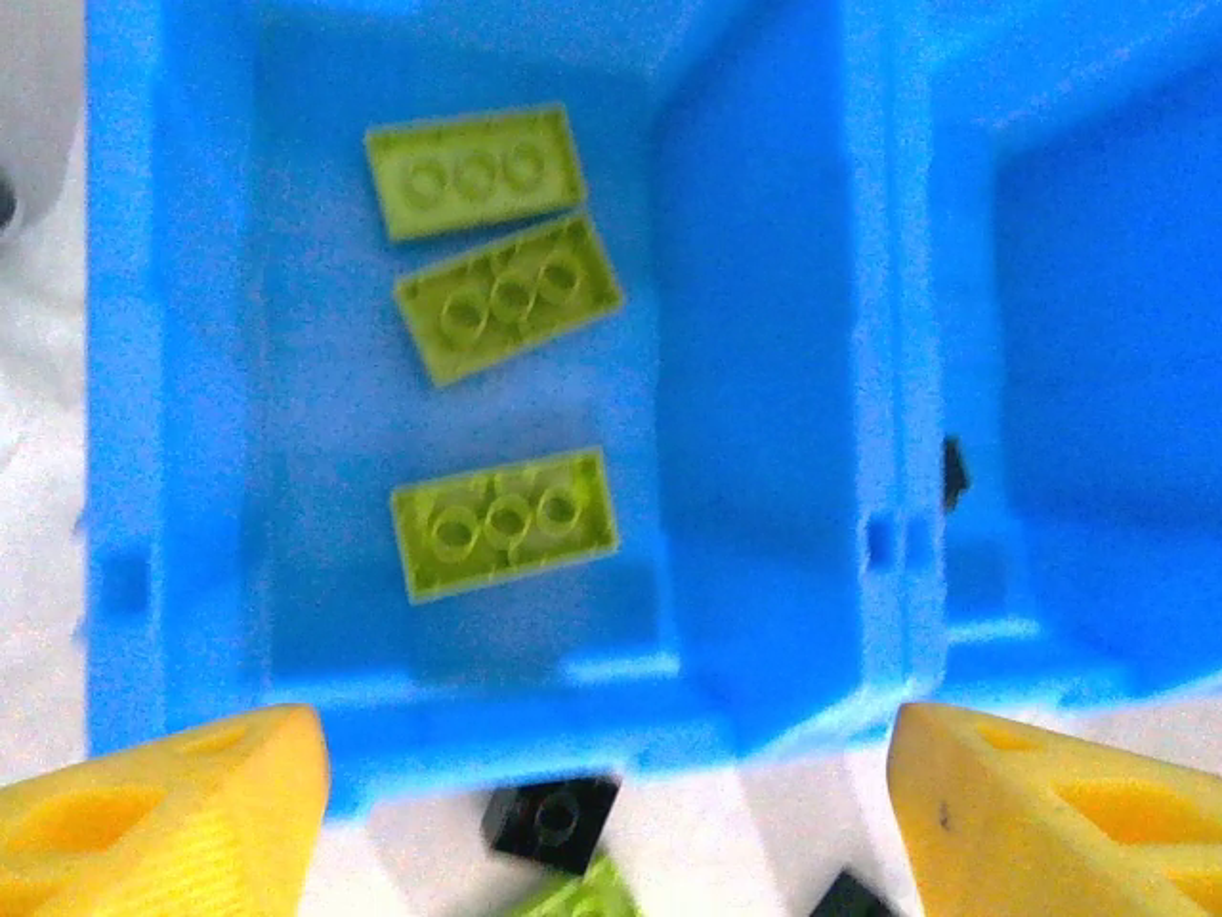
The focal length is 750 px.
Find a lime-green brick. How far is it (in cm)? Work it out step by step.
Position in the image: (482, 306)
Edge pixels: (412, 336), (606, 255)
Size in pixels = √((606 - 412)² + (336 - 255)²) = 210 px
True size ≈ 6.4 cm
Distance from the camera = focal length · true size / size in pixels = 750 · 6.4 / 210 = 22.9 cm
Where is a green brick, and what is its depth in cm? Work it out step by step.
Position in the image: (489, 526)
Edge pixels: (400, 547), (609, 502)
Size in pixels = √((609 - 400)² + (547 - 502)²) = 214 px
True size ≈ 6.3 cm
Distance from the camera = focal length · true size / size in pixels = 750 · 6.3 / 214 = 22.1 cm
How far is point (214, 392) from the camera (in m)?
0.161
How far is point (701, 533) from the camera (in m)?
0.230
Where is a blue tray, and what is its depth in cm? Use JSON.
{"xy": [902, 224], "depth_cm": 16.2}
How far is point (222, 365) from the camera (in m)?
0.168
